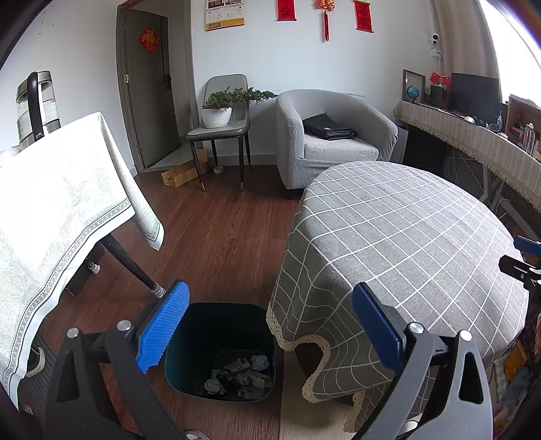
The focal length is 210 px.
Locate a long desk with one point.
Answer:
(473, 139)

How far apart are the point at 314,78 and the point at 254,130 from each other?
25.97 inches

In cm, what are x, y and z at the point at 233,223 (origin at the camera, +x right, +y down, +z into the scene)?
(-19.3, -0.2, 111.4)

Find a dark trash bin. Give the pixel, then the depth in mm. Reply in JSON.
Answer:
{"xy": [220, 349], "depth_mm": 561}

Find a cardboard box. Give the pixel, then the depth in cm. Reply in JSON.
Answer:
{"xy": [183, 173], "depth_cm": 151.9}

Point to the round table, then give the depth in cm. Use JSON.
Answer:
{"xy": [406, 237], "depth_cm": 23.4}

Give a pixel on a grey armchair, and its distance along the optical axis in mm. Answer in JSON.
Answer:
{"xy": [339, 149], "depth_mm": 1031}

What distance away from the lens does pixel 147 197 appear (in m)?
1.437

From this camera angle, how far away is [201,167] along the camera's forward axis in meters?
1.627

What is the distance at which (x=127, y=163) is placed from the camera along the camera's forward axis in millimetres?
1739

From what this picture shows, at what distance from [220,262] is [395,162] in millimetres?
1525

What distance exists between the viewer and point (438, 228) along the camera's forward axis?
24.3cm

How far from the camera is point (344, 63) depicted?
1.170 metres

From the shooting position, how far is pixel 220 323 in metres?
0.475

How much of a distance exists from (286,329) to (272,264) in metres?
0.608

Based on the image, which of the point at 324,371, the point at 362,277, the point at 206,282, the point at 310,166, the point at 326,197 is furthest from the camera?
the point at 310,166

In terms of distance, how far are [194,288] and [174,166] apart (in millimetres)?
1551

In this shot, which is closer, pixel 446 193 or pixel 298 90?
pixel 446 193

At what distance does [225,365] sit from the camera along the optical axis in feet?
1.711

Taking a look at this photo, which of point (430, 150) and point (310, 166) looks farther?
point (430, 150)

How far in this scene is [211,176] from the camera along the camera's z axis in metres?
1.625

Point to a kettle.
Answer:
(34, 105)

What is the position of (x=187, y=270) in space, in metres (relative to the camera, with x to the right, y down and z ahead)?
(-0.364, 0.206, 0.858)
